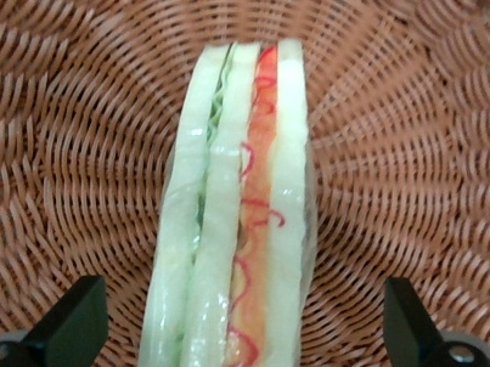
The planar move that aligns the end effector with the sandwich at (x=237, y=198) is 0.004 meters left and 0.030 meters up.
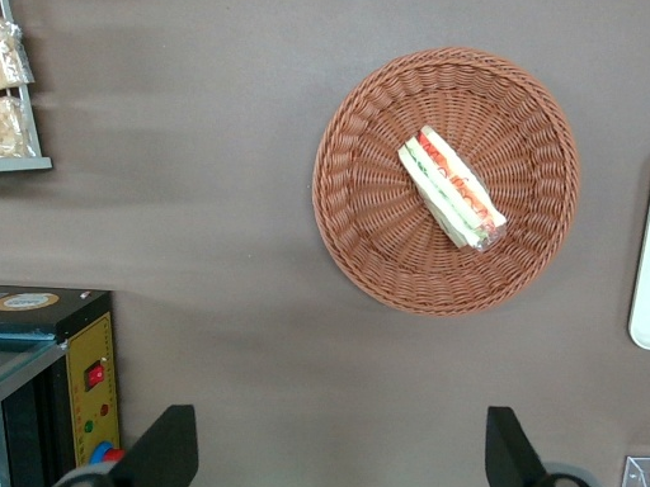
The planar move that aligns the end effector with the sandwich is 0.085 meters right and 0.065 meters up.
